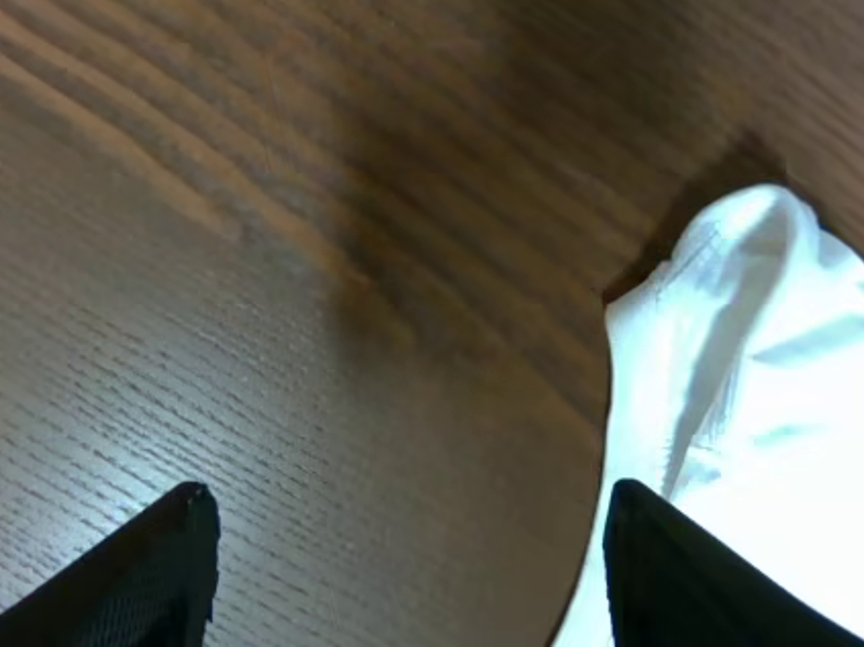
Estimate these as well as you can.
State the lateral offset of the white fabric near 828,421 with respect to the gripper tips. Use millimetres. -> Right: 137 millimetres.
The white fabric near 828,421: how far in front of the fingers, along the direction the hand points in millimetres? -> About 97 millimetres.
